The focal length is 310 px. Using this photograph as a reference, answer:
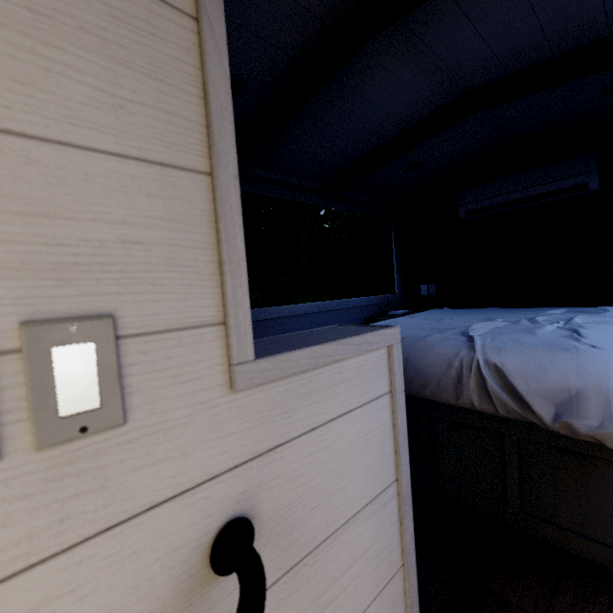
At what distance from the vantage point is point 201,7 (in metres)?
0.43

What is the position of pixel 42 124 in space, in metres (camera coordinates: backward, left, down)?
(-0.33, 0.28, -0.19)

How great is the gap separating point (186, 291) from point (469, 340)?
149 centimetres

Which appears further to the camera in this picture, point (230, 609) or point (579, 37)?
point (579, 37)

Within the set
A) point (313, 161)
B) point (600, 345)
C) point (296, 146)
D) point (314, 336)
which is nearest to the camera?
point (314, 336)

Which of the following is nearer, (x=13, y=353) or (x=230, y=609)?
(x=13, y=353)

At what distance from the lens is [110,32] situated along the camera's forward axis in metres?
0.37

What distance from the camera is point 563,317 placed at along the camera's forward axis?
2.01 m

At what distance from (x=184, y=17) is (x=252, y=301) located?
43.9 ft

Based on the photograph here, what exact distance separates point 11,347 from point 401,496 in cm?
81

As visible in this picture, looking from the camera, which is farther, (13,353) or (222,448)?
(222,448)

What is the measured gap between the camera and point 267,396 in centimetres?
51

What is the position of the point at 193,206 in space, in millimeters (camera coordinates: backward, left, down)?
(-433, 159, -141)

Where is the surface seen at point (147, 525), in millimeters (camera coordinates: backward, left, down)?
(-385, 200, 275)

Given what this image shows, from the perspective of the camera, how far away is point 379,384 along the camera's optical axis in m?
0.72

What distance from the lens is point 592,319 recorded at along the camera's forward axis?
70.8 inches

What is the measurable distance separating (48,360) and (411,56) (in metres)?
2.19

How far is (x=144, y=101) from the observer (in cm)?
39

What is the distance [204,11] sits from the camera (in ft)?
1.43

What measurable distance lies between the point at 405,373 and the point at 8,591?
153 centimetres

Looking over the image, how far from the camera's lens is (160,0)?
409 millimetres

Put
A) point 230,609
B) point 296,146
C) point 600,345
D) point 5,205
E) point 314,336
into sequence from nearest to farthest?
point 5,205
point 230,609
point 314,336
point 600,345
point 296,146

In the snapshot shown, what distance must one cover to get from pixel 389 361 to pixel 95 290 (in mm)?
614
